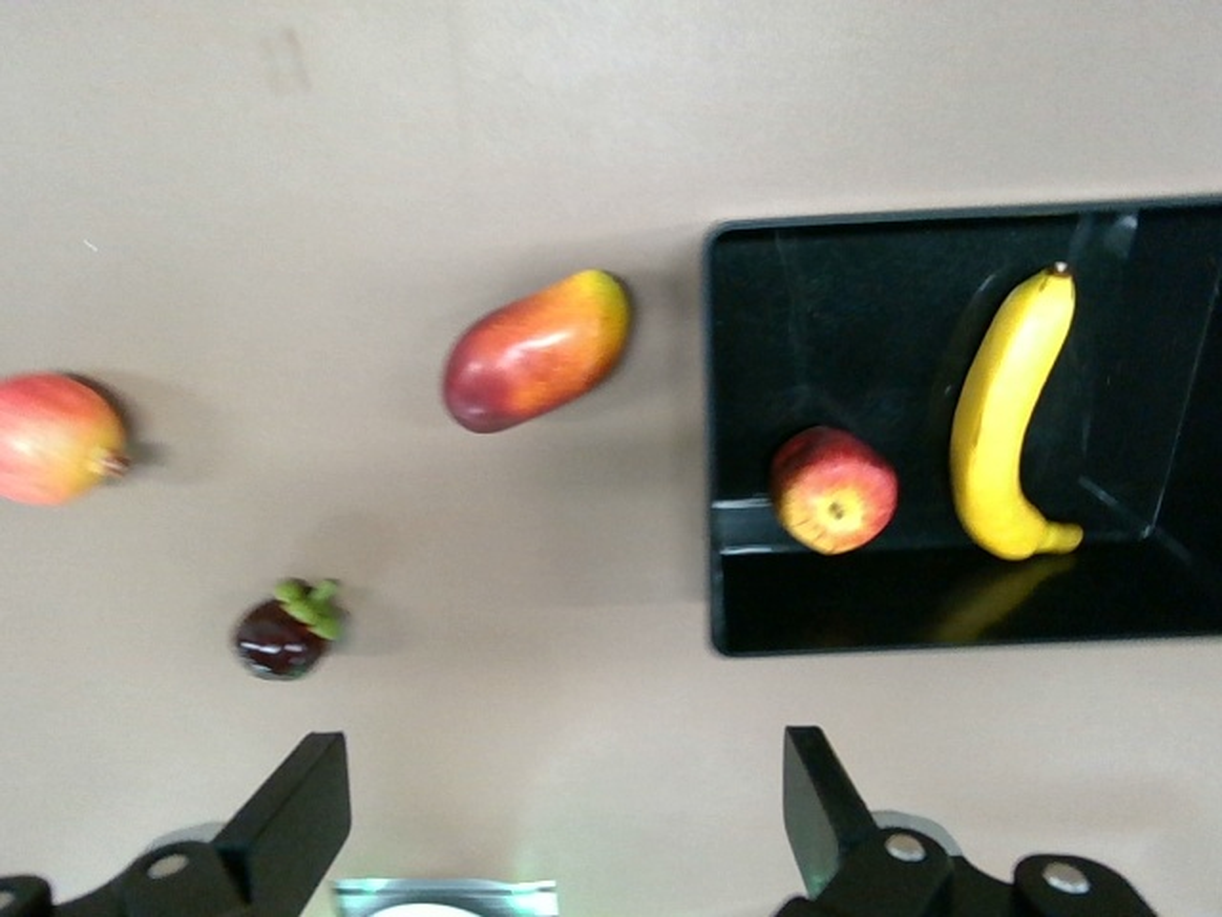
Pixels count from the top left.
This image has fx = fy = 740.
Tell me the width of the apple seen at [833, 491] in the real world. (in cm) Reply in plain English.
The physical width of the apple seen at [833, 491] comes out to 7.6 cm.
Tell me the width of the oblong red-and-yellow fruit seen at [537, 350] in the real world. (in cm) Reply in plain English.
The physical width of the oblong red-and-yellow fruit seen at [537, 350] comes out to 6.2 cm.
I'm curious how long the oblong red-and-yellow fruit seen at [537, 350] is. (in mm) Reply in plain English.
At full length, the oblong red-and-yellow fruit seen at [537, 350] measures close to 119 mm.
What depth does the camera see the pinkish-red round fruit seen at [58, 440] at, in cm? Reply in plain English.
The pinkish-red round fruit seen at [58, 440] has a depth from the camera of 42.5 cm.
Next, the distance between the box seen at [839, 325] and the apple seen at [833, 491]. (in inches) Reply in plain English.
The actual distance between the box seen at [839, 325] and the apple seen at [833, 491] is close to 4.1 in.
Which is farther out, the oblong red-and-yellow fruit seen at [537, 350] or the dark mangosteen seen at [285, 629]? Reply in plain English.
Given the oblong red-and-yellow fruit seen at [537, 350] and the dark mangosteen seen at [285, 629], the farther one from the lens is the dark mangosteen.
